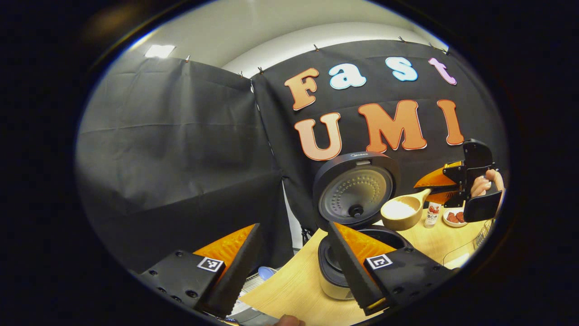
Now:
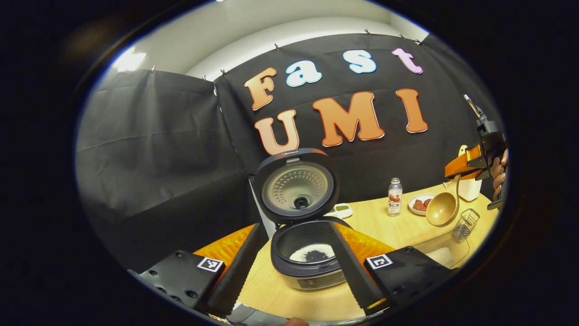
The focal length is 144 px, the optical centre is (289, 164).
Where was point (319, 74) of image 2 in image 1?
[363, 78]
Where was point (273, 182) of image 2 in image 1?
[336, 185]
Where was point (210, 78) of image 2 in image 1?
[247, 75]
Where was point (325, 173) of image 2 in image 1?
[387, 180]
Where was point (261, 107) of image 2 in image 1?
[302, 108]
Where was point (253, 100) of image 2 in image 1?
[293, 100]
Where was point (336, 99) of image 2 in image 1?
[382, 106]
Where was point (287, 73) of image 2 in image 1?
[330, 75]
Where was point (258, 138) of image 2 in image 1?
[297, 140]
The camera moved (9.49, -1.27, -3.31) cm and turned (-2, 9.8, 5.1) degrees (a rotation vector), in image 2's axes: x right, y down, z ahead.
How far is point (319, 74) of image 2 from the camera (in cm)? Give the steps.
Match in image 1: (363, 78)
Lens distortion: too large to triangulate
Estimated depth ≈ 70.7 cm
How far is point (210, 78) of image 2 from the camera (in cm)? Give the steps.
Match in image 1: (247, 75)
Lens distortion: too large to triangulate
Estimated depth ≈ 103.2 cm
